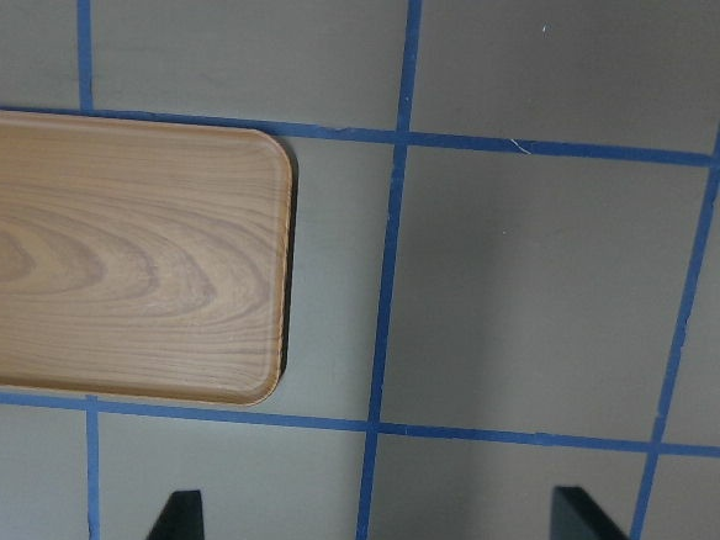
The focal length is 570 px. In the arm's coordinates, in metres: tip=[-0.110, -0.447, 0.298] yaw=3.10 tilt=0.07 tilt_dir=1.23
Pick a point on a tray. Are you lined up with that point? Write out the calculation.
Tray: pixel (110, 252)
Going straight down, the gripper lands at: (353, 300)
Offset right in the image ~ -0.196 m
Offset up in the image ~ 0.045 m
Image right, in the arm's axes = (cos(yaw), sin(yaw)) = (cos(3.10), sin(3.10)) = (-0.999, 0.042)
Image up, in the arm's axes = (-sin(yaw), cos(yaw)) = (-0.042, -0.999)
Move = offset right * image right + offset up * image up = -0.196 * (-0.999, 0.042) + 0.045 * (-0.042, -0.999) = (0.194, -0.053) m
New position = tip + move = (-0.110, -0.447) + (0.194, -0.053) = (0.084, -0.500) m
Length of the move = sqrt(0.194**2 + (-0.053)**2) = 0.201 m
Lined up (within 0.02 m)? 0.201 >= 0.02, so no
